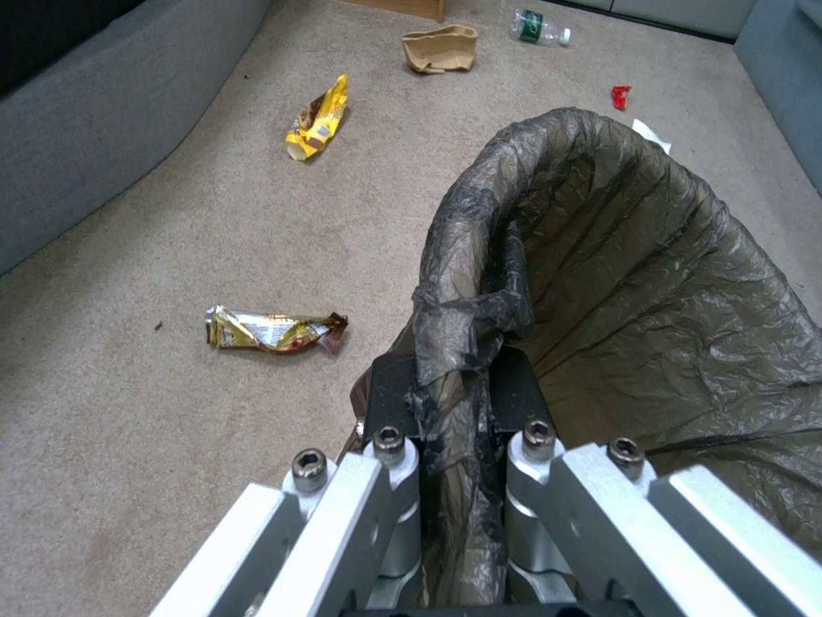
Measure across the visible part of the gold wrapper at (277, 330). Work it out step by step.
True size ≈ 17.7 cm
Edges: (206, 326), (341, 335)
Apparent size = √((341 − 206)² + (335 − 326)²) = 135 px
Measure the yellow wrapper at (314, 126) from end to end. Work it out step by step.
True size ≈ 16.9 cm
Edges: (291, 156), (347, 88)
Apparent size = √((347 − 291)² + (156 − 88)²) = 88 px
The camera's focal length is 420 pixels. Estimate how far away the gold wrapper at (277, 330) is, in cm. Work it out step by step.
Depth = focal length × true size ÷ apparent size = 420 × 17.7 ÷ 135 = 55.1 cm
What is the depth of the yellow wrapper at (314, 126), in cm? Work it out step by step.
Depth = focal length × true size ÷ apparent size = 420 × 16.9 ÷ 88 = 80.7 cm
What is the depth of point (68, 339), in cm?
54.3
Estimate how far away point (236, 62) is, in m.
0.94
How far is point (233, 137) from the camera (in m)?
0.81
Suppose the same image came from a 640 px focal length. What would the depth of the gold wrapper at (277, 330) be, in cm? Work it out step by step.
Depth = focal length × true size ÷ apparent size = 640 × 17.7 ÷ 135 = 83.9 cm
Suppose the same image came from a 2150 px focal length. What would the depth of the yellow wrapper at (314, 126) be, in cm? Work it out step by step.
Depth = focal length × true size ÷ apparent size = 2150 × 16.9 ÷ 88 = 412.9 cm
